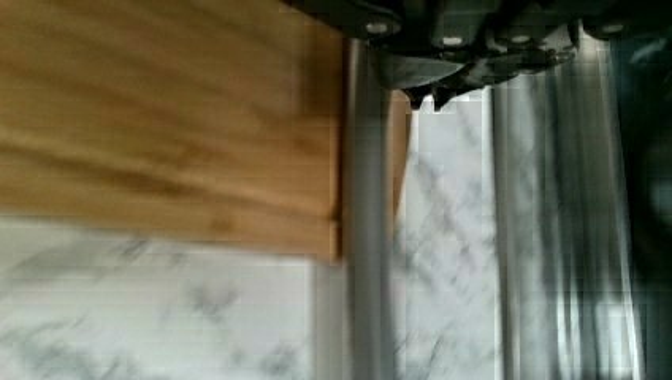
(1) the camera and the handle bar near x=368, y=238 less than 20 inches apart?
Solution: Yes.
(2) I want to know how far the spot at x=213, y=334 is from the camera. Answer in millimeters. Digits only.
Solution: 175
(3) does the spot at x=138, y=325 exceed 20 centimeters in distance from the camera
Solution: No.
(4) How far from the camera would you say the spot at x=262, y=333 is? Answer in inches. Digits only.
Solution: 7.4
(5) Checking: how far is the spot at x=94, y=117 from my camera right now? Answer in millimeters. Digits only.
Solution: 145
